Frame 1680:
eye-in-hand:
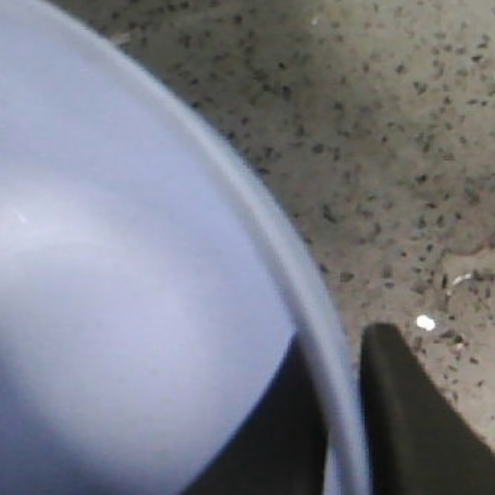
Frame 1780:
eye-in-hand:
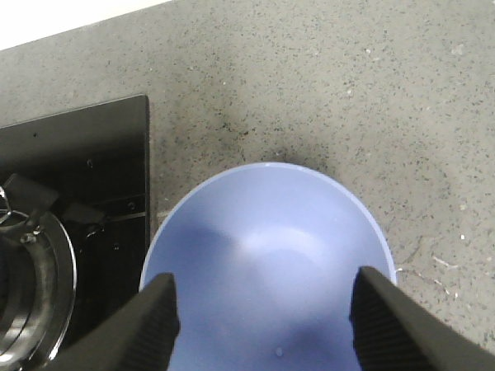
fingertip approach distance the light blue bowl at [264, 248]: 17 cm
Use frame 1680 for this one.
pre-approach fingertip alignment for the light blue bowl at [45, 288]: left: 6 cm and up: 0 cm
